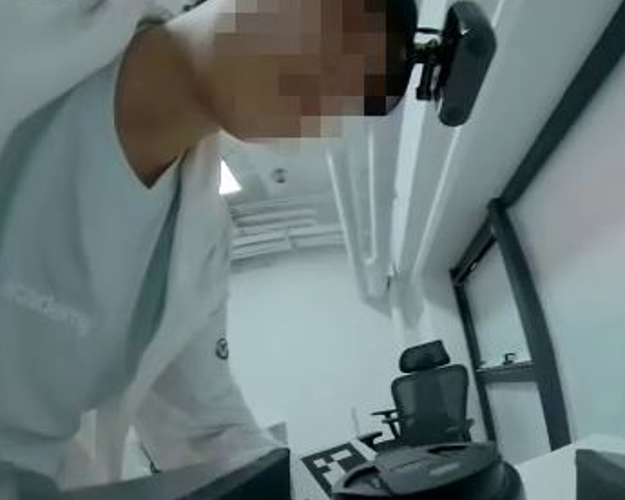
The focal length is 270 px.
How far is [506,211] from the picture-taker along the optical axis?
1172 millimetres

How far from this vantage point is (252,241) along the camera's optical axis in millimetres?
3323

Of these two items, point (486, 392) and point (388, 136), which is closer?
point (388, 136)

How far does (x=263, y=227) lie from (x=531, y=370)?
9.888 feet

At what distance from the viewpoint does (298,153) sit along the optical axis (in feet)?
8.553

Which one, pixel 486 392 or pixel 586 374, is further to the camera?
pixel 486 392

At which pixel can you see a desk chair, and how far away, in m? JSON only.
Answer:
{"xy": [424, 392], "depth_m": 1.355}

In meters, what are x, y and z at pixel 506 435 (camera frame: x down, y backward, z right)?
(1.182, -1.180, 1.177)

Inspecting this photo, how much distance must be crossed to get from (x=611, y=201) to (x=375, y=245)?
5.157 feet

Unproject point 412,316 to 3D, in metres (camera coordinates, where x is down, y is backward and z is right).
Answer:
(0.641, -2.556, 0.965)

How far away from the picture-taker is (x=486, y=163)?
101.0 centimetres

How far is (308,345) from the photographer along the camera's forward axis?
3130 millimetres

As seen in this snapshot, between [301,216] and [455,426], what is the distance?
9.021 ft

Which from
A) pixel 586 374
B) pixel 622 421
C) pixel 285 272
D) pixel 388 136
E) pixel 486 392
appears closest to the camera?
pixel 622 421

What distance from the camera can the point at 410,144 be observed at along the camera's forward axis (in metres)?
1.303

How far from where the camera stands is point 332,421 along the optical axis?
105.68 inches

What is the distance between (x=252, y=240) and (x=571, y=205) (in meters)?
3.035

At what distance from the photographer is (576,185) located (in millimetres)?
683
